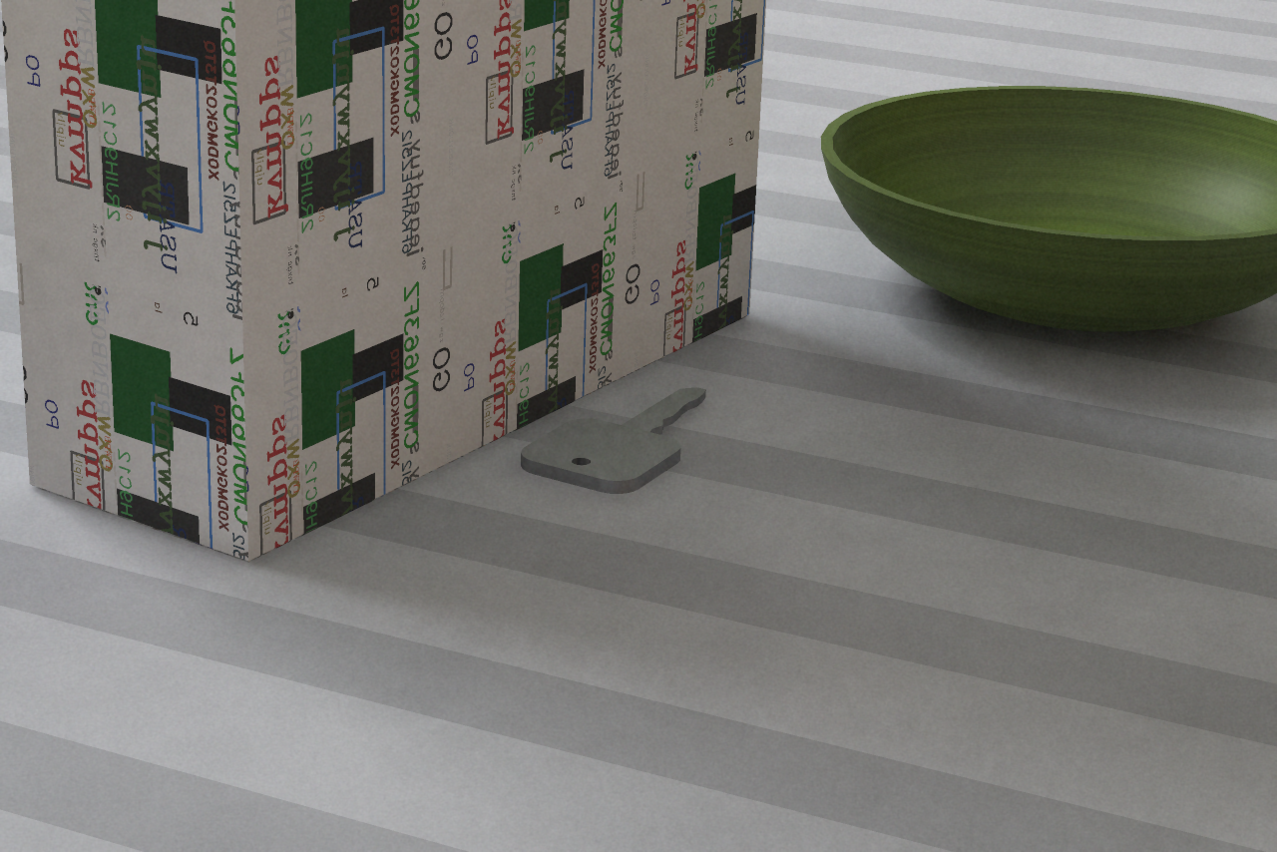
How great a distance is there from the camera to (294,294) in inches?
19.15

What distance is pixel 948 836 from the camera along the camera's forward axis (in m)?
0.411

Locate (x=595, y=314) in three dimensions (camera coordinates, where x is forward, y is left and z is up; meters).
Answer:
(0.575, 0.010, 0.025)

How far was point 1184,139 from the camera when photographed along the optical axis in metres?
0.698

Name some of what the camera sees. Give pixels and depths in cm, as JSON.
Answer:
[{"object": "key", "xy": [613, 448], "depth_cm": 54.6}]

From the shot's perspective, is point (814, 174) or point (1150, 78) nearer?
point (814, 174)

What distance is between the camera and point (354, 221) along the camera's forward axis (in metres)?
0.496

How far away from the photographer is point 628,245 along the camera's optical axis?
580 mm

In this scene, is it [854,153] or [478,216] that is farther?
[854,153]

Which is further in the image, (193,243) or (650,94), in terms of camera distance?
(650,94)

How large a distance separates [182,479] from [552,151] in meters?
0.109

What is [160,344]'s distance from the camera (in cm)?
49.0

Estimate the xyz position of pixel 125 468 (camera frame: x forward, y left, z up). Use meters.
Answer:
(0.506, 0.100, -0.008)

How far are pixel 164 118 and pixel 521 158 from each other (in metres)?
0.090

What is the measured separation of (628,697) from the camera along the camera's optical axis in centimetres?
45.0

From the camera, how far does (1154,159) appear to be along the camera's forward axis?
701 millimetres

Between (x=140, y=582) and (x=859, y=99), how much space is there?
15.91 inches
